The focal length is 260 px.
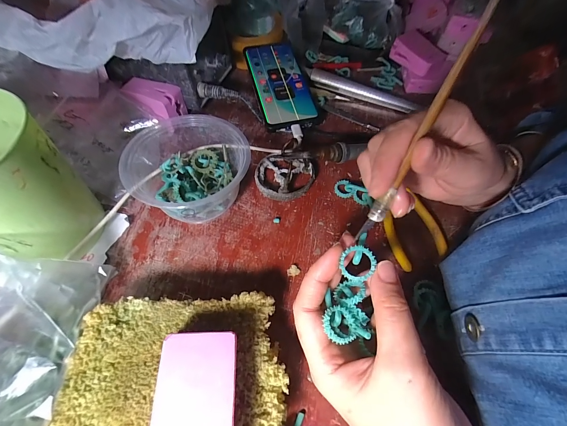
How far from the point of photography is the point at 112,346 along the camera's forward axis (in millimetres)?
178

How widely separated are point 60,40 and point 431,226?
39.3cm

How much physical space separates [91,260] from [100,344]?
10.4 centimetres

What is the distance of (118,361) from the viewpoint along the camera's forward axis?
0.172 m

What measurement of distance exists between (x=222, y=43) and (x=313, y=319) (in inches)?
15.30

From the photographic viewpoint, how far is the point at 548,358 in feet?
0.471

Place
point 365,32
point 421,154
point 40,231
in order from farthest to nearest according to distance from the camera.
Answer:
point 365,32 → point 40,231 → point 421,154

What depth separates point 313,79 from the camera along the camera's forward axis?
407mm

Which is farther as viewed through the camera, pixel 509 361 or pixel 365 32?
pixel 365 32

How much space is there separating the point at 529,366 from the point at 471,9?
48.5 centimetres

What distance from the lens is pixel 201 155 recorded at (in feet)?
0.934

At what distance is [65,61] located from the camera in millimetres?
257

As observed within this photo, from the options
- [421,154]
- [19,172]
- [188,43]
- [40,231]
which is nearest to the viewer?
[421,154]

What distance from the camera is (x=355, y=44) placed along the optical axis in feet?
1.418

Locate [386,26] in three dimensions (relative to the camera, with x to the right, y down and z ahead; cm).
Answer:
(17.1, -31.0, 43.8)

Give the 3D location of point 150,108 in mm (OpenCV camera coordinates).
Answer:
(-164, -129, 327)

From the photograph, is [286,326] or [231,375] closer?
[231,375]

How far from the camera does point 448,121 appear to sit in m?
0.172

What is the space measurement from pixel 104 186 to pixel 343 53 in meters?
0.410

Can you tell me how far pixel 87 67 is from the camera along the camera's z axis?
0.260m

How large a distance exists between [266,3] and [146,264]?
0.419 metres

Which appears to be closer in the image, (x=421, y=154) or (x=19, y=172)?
(x=421, y=154)

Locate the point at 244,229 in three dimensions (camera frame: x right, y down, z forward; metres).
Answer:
(-0.041, 0.017, 0.276)
